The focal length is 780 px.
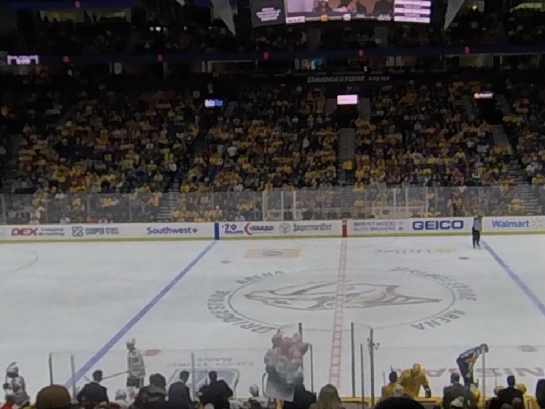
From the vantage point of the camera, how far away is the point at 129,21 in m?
40.3

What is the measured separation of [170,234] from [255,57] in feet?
43.2

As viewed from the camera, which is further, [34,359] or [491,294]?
[491,294]

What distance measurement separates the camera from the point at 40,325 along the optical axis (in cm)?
1589

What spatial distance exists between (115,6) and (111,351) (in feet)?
89.2

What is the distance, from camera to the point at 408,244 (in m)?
23.9

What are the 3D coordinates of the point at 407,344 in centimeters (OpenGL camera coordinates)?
(235, -240, -1337)

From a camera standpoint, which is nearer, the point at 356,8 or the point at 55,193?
the point at 356,8

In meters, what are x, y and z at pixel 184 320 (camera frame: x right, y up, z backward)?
(-1.70, -2.30, -15.92)

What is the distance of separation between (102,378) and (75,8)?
30298 mm

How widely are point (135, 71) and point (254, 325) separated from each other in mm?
27207

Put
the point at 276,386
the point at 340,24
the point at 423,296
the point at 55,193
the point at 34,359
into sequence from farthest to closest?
the point at 340,24, the point at 55,193, the point at 423,296, the point at 34,359, the point at 276,386

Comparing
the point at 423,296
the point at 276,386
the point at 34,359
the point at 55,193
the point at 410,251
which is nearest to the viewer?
the point at 276,386

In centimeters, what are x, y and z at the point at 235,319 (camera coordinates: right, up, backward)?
(-68, -229, -1587)

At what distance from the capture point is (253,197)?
85.1 ft

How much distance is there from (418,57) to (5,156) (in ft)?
63.5

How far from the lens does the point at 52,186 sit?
31.5 m

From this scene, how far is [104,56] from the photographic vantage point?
123 ft

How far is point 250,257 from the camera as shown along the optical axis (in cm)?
2265

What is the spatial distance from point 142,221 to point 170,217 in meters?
0.97

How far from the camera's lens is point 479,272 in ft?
64.0

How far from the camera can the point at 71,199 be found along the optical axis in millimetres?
26447
